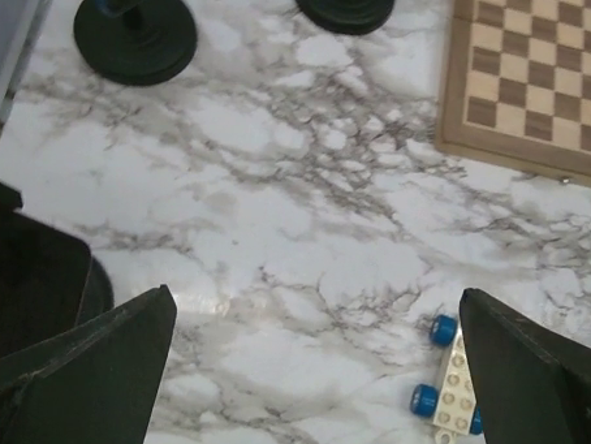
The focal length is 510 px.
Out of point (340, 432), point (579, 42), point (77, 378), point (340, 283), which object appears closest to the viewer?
point (77, 378)

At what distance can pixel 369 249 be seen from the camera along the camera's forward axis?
471mm

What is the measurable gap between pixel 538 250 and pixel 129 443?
46.0cm

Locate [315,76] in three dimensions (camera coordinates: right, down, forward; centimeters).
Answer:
(2.1, -14.7, 51.8)

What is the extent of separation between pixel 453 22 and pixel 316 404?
40.2 cm

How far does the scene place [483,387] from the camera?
4.82 inches

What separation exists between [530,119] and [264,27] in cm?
28.5

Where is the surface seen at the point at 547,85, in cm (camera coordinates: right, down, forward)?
(26.2, -14.2, 51.1)

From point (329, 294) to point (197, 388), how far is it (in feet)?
0.450

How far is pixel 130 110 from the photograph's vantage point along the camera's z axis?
491 millimetres

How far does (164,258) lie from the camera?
1.488ft

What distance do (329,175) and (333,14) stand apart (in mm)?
170

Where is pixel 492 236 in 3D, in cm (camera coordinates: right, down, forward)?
(19.4, 1.4, 48.6)

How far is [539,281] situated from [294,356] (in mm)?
248

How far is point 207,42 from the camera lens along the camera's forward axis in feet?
1.699

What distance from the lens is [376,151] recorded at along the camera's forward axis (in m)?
0.501

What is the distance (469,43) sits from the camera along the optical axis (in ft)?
1.695

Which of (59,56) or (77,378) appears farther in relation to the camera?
(59,56)

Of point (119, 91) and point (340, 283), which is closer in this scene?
point (340, 283)

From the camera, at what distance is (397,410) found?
0.433 meters

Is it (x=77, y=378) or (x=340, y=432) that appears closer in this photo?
(x=77, y=378)

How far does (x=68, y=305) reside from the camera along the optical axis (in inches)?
11.44

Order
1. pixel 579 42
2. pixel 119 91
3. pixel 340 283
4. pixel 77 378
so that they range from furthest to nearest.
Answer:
pixel 579 42 > pixel 119 91 > pixel 340 283 > pixel 77 378
